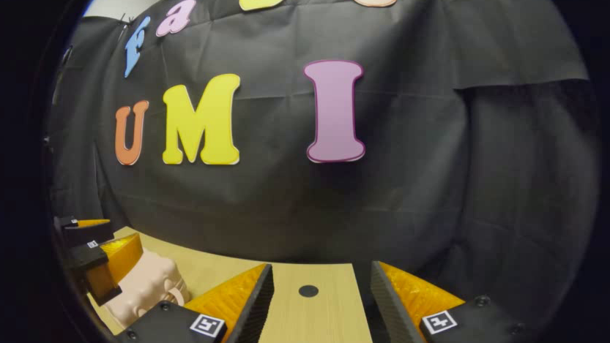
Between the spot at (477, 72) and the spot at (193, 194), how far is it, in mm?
1044

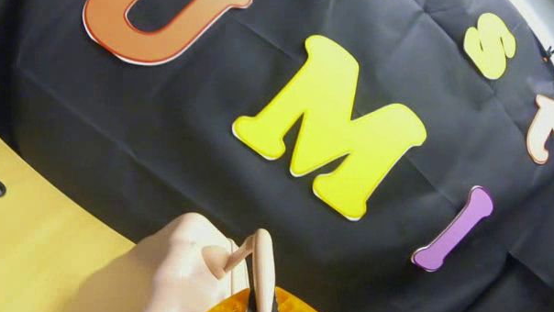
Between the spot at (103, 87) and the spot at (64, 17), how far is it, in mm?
210

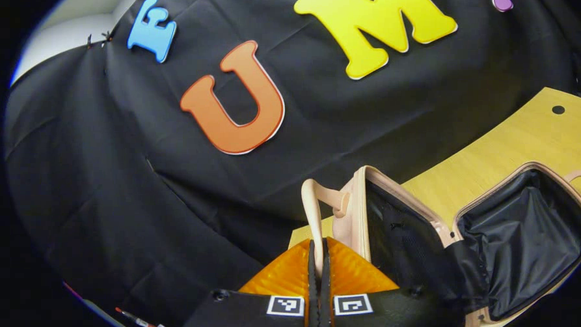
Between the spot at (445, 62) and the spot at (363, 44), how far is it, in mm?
200

